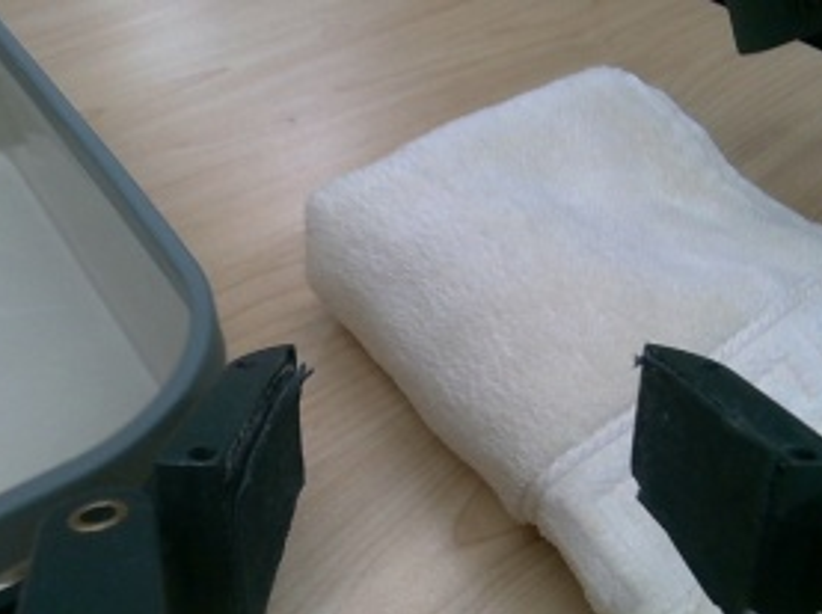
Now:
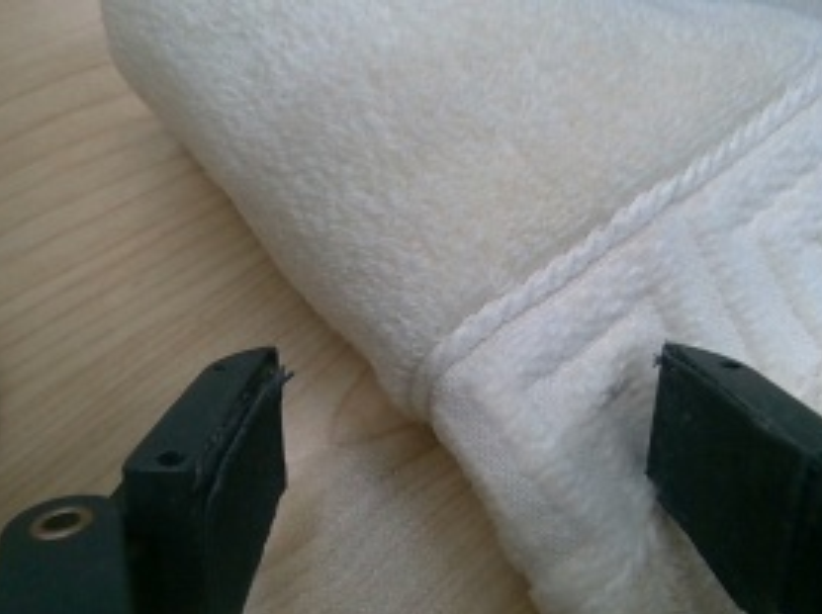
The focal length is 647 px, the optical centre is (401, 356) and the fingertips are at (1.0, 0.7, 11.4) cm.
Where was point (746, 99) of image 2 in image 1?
[723, 329]
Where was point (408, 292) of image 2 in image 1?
[521, 442]
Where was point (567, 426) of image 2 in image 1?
[623, 523]
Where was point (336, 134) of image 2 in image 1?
[475, 346]
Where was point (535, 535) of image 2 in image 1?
[607, 594]
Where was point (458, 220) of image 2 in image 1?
[551, 399]
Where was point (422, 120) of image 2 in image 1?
[527, 339]
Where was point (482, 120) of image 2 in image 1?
[563, 339]
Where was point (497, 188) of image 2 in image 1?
[573, 380]
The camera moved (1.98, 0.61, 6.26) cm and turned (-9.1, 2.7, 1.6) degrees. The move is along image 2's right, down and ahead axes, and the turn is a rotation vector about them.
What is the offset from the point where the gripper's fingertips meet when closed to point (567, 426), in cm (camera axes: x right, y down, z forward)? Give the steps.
Same point in image 1: (623, 523)
Lens distortion: small, but there's too little parallax to triangulate reliably
Estimated depth ≈ 9.6 cm
Right of the camera = (x - centre x) × depth / focal length = (567 - 401) × 9.6 / 647 = 2.5 cm
Down from the camera = (y - centre y) × depth / focal length = (426 - 356) × 9.6 / 647 = 1.0 cm
From the fingertips = (right, down, depth) - fingertips = (2.5, 1.0, 9.6) - (1.0, 0.7, 11.4) = (1.5, 0.3, -1.8) cm
Would closing now pinch that exact spot? yes
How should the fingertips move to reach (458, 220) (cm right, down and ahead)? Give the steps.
Same point in image 1: (551, 399)
Lens distortion: small
Without the rotation = (551, 399) rotated by (9.1, -2.7, -1.6) degrees = (519, 292)
Disparity in y = 292 - 220 = 72 px
Pixels from centre = 292 - 356 = -64 px
Depth = (focal length × move down - pixels from centre × move ahead) / disparity = (647 × 0.61 - (-64) × 6.26) / 72 = (394.67 - (-400.64)) / 72 = 795.31 / 72 = 11.0 cm
Right of the camera = (x - centre x) × depth / focal length = (458 - 401) × 11.0 / 647 = 1.0 cm
Down from the camera = (y - centre y) × depth / focal length = (220 - 356) × 11.0 / 647 = -2.3 cm
From the fingertips = (right, down, depth) - fingertips = (1.0, -2.3, 11.0) - (1.0, 0.7, 11.4) = (0.0, -3.0, -0.4) cm
Would closing now pinch that exact spot? no
